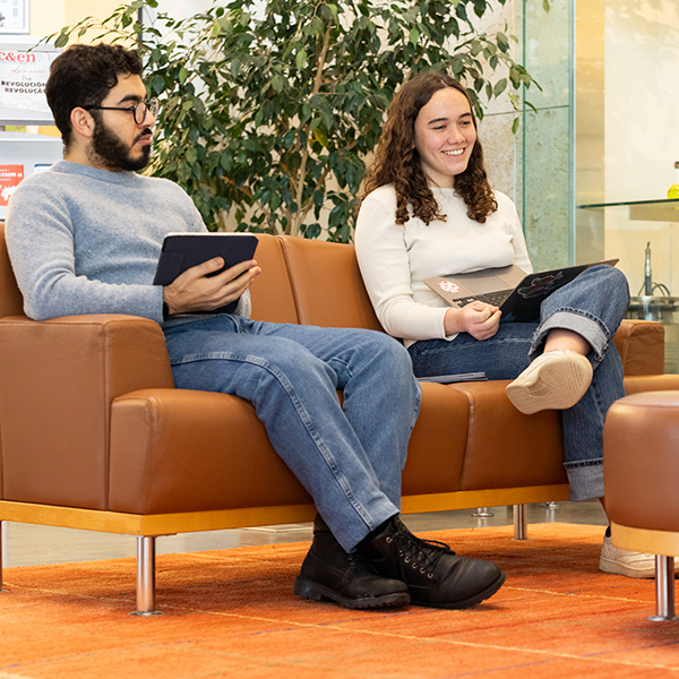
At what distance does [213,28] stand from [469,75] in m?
1.67

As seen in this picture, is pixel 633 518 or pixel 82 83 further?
pixel 82 83

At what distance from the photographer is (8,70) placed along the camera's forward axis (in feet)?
27.4

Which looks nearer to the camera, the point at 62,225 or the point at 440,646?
the point at 440,646

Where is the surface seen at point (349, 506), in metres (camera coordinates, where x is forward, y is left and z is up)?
(3.86, -0.02, -0.30)

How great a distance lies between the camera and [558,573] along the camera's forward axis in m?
4.85

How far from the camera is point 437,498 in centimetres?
472

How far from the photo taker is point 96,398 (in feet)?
13.0

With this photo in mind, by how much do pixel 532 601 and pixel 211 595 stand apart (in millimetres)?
669

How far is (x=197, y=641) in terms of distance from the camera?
341cm

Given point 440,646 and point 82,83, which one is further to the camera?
point 82,83

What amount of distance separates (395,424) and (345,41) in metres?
3.51

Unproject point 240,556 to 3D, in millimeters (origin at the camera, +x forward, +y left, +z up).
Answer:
(5563, 254, -555)

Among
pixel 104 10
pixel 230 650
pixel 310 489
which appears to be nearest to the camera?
pixel 230 650

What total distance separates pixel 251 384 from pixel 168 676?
3.76ft

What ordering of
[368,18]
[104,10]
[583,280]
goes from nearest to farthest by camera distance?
[583,280] → [368,18] → [104,10]

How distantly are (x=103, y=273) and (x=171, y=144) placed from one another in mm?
3447

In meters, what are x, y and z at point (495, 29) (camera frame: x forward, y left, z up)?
(8.52, -0.61, 1.21)

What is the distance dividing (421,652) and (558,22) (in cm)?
525

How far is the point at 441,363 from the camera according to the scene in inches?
205

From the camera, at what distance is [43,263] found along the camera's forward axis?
13.6 feet

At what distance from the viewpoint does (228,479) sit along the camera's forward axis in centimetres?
400

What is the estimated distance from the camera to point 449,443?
4693mm
